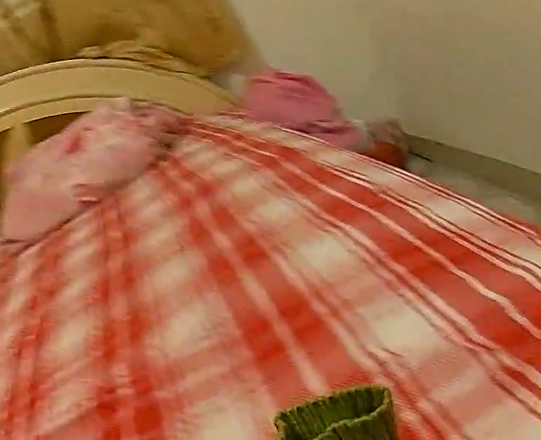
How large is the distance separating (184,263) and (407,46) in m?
1.402

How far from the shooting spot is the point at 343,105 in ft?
6.261

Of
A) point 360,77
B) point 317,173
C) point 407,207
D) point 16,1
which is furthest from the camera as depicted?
point 360,77

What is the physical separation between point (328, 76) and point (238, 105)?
0.384 m

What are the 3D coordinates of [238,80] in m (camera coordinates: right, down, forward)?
(-0.119, -0.524, 1.761)

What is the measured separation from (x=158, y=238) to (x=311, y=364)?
1.553 feet

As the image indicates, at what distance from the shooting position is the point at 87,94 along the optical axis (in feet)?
5.080

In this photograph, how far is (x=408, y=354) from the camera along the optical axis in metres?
0.353

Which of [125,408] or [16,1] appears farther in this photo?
[16,1]

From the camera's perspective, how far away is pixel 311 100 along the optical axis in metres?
1.543

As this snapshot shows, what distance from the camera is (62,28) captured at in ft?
4.968

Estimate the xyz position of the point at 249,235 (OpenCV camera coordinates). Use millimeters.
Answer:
(-27, 21, 645)

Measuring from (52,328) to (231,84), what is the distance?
1.269m

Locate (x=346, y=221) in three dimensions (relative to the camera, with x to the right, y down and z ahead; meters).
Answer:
(0.090, 0.001, 0.584)

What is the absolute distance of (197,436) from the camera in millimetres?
365

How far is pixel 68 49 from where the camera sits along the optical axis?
154.3 cm

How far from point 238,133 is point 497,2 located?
829 mm

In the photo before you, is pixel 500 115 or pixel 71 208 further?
pixel 500 115

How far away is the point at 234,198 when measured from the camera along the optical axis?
2.619ft

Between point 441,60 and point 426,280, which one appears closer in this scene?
point 426,280

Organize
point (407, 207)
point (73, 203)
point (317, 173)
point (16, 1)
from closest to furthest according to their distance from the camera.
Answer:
point (407, 207)
point (317, 173)
point (73, 203)
point (16, 1)

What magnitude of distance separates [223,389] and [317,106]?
127.3 cm

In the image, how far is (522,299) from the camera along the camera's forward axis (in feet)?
1.192
